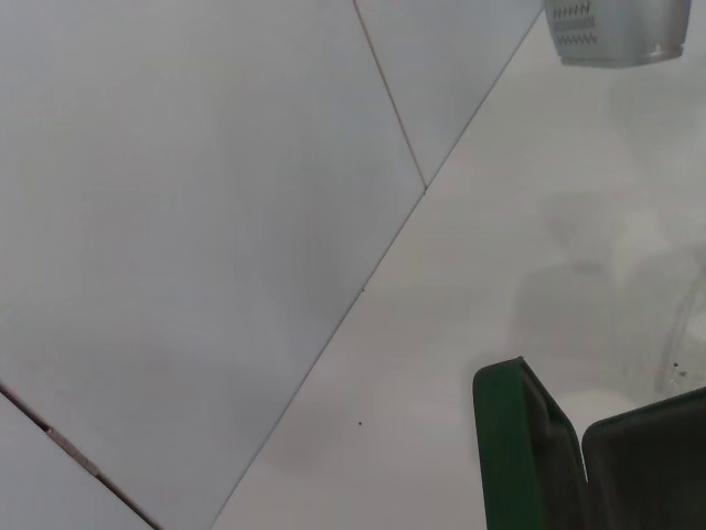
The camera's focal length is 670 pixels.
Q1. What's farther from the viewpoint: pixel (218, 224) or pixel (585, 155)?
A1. Pixel (585, 155)

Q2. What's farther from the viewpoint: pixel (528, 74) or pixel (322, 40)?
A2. Pixel (528, 74)

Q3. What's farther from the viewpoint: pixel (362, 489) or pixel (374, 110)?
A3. Pixel (374, 110)

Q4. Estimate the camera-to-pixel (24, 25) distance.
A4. 334 mm

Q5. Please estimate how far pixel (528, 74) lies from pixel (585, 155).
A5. 183 mm

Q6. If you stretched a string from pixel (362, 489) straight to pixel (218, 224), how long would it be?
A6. 200 mm

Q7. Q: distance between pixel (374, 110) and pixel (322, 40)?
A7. 87 mm

